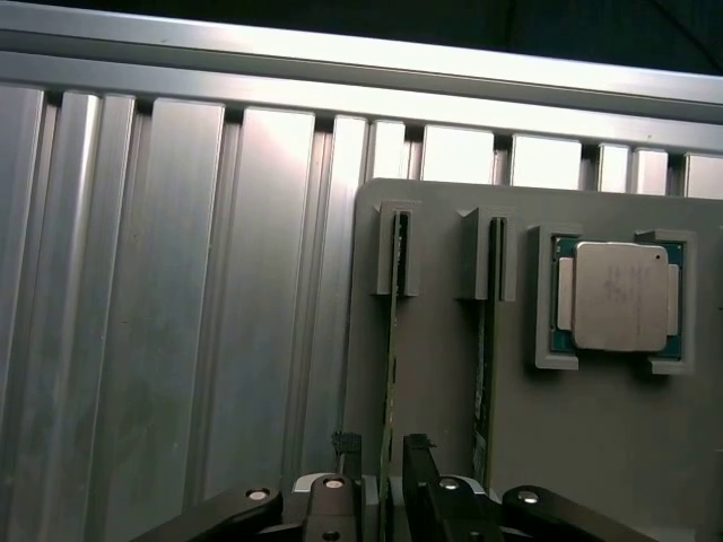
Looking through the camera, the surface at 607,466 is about 18 cm away.
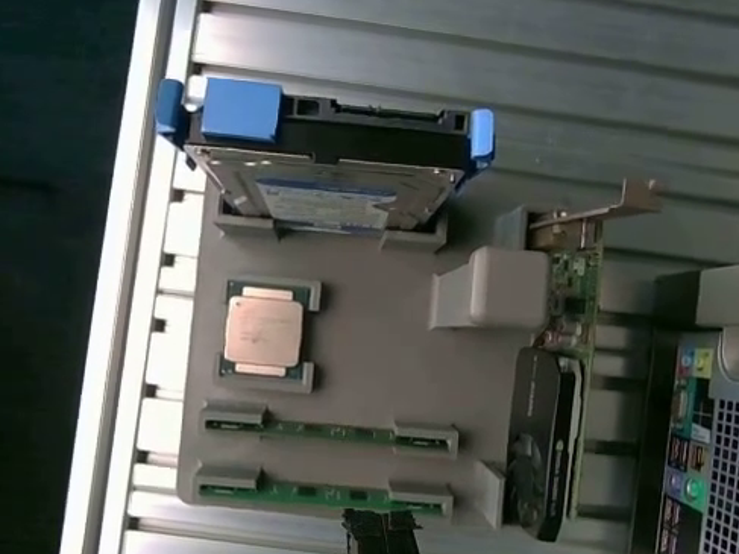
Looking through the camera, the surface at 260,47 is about 38 cm away.
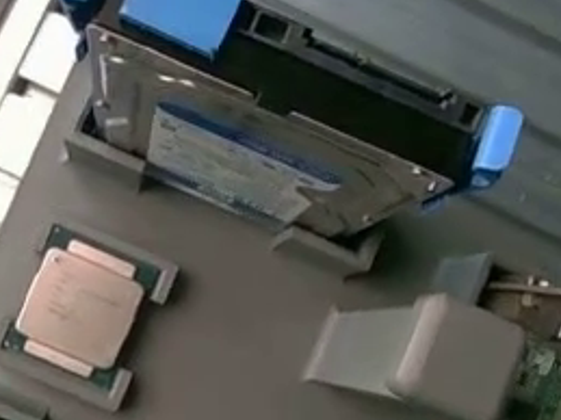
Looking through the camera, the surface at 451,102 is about 23 cm away.
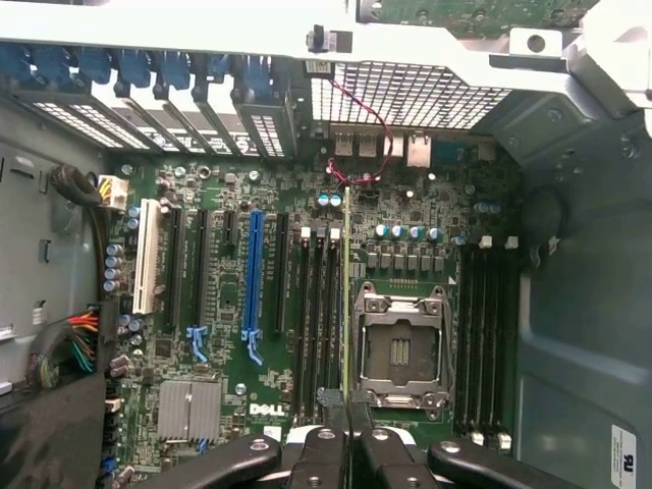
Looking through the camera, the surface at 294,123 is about 25 cm away.
